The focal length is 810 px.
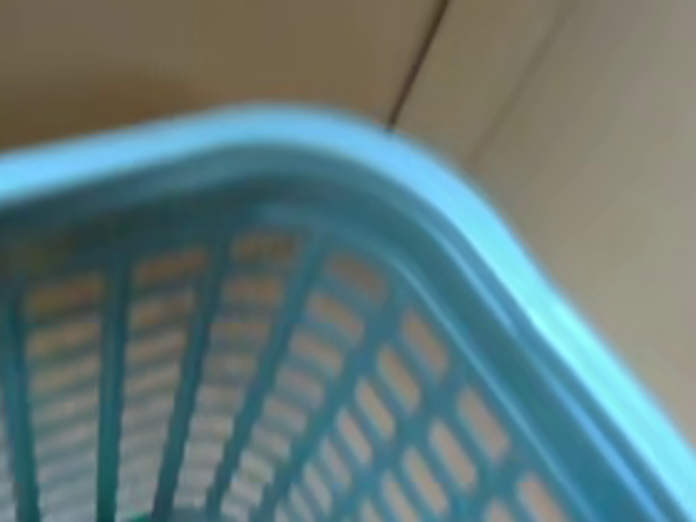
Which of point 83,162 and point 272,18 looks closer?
point 83,162

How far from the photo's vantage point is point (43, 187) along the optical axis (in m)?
0.220

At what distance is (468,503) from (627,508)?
0.233ft

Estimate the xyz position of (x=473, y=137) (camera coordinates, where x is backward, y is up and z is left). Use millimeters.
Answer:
(-652, 98, -100)

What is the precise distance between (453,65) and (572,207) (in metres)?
0.139

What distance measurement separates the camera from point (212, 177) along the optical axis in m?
0.250

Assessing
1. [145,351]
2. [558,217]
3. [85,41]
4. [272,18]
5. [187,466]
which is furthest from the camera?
[558,217]

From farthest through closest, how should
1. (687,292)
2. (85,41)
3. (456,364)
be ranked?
(687,292), (85,41), (456,364)

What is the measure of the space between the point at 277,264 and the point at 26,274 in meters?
0.089

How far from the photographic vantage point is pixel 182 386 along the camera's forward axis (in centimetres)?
32.5

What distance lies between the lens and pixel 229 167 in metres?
0.253

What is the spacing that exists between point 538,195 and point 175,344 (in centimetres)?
40.2

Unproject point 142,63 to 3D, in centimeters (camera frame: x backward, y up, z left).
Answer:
(-44.0, 10.7, 11.1)

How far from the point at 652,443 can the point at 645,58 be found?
14.63 inches

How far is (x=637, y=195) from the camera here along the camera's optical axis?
0.559 m

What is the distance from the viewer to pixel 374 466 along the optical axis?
12.72 inches

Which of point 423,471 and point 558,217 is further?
point 558,217

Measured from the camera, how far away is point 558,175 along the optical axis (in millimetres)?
610

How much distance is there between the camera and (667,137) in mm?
528

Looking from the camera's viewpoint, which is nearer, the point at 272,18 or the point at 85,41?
the point at 85,41

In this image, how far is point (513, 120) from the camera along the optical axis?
63.3 centimetres

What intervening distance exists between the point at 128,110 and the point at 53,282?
23.6 centimetres

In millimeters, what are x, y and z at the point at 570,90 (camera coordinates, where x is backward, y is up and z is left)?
(-581, 121, -158)
